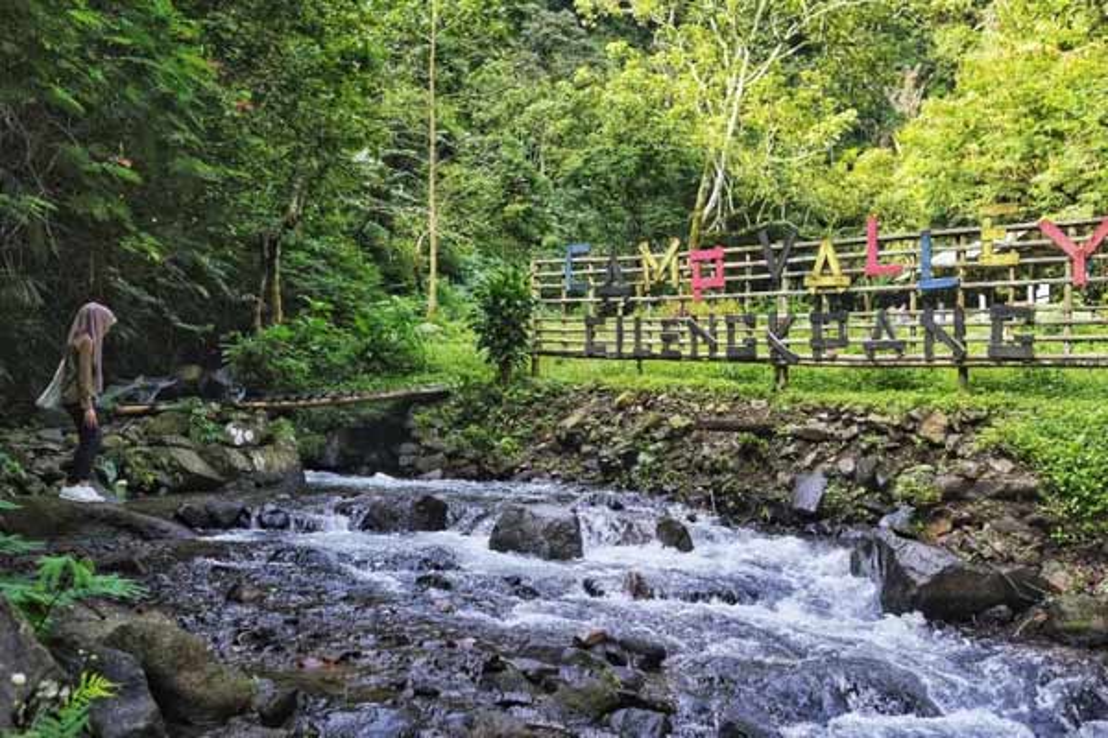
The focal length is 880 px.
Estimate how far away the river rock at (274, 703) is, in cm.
467.6
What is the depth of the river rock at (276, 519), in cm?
1000.8
